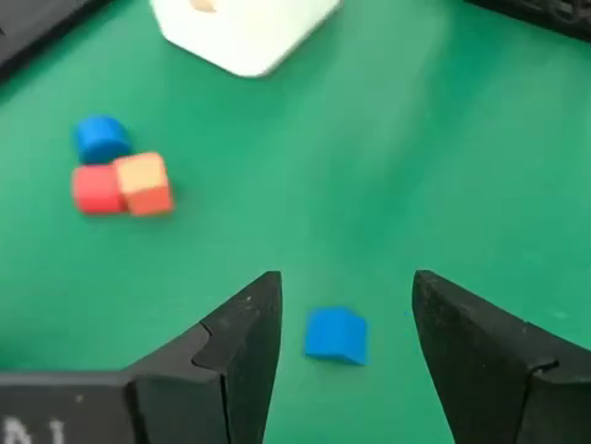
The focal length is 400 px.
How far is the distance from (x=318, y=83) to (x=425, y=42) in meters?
0.138

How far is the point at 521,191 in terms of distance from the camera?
1.072 feet

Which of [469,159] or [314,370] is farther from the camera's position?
[469,159]

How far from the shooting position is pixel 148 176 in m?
0.274

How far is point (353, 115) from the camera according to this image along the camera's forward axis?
1.182ft

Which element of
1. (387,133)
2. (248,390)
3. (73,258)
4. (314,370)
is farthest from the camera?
(387,133)

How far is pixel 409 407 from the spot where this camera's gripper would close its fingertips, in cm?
16.6

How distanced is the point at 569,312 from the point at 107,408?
12.66 inches

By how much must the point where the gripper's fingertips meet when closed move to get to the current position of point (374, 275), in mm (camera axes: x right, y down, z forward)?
(43, 18, 171)

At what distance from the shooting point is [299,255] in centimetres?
28.5

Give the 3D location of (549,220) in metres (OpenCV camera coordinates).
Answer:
(0.206, -0.002, 0.314)

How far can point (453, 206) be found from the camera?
0.315m

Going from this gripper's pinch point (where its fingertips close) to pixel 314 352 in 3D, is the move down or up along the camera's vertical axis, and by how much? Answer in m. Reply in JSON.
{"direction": "down", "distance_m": 0.059}

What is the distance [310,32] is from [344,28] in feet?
0.125

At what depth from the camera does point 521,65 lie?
411mm

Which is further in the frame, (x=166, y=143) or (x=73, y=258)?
(x=166, y=143)

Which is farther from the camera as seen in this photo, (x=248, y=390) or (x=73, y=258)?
(x=73, y=258)

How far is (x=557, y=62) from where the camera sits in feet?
1.373

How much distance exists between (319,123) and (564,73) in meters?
0.278

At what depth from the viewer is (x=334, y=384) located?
24.1cm

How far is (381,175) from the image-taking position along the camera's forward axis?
32.7cm

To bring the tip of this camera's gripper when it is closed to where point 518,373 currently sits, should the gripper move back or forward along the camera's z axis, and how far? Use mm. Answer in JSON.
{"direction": "back", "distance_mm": 50}

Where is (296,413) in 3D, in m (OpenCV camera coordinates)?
(0.001, 0.112, 0.231)

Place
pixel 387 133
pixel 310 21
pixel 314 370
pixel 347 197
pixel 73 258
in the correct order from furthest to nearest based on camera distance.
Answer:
pixel 310 21, pixel 387 133, pixel 347 197, pixel 73 258, pixel 314 370

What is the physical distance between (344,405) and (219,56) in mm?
307

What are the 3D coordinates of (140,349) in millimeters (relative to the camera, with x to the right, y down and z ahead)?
(-94, 78, 245)

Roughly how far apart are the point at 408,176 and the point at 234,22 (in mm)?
188
